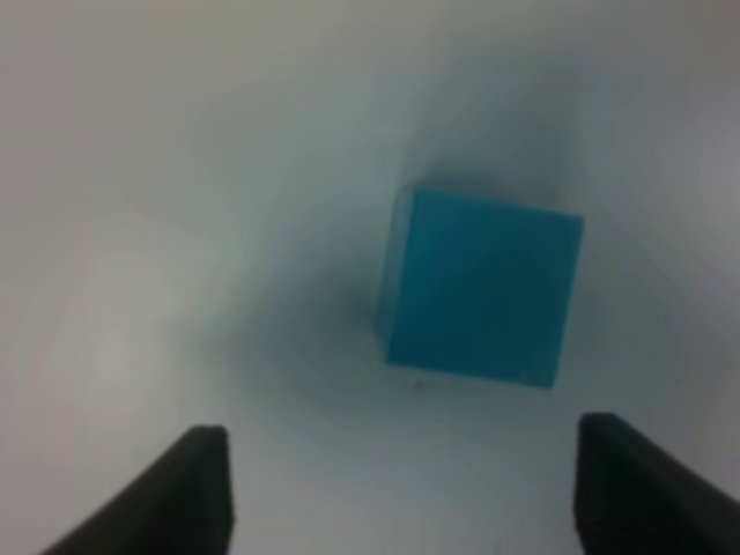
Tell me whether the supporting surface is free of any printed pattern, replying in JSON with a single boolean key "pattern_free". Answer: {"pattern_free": true}
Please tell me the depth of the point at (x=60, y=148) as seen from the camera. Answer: 19.0cm
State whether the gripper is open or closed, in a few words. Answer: The gripper is open.
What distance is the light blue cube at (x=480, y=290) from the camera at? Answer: 15.9cm
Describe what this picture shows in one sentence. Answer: A teal-blue cube rests on a pale, plain surface, with two dark, blurry gripper fingers at the bottom corners of the view.
